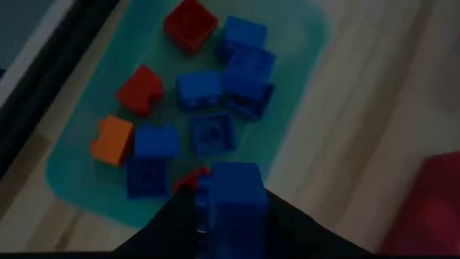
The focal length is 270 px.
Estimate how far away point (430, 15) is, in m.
0.28
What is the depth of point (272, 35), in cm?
25.0
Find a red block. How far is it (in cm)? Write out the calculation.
Pixel: (140, 92)
Endpoints: (128, 107), (157, 76)
Size in pixels = √((157 - 128)² + (107 - 76)²) = 42 px
Real size ≈ 3.1 cm
Depth = focal length · real size / size in pixels = 270 · 3.1 / 42 = 19.9 cm
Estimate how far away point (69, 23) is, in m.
0.21
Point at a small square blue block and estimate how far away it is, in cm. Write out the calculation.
Pixel: (157, 143)
Endpoints: (135, 140), (178, 140)
Size in pixels = 178 - 135 = 43 px
Real size ≈ 3.1 cm
Depth = focal length · real size / size in pixels = 270 · 3.1 / 43 = 19.5 cm
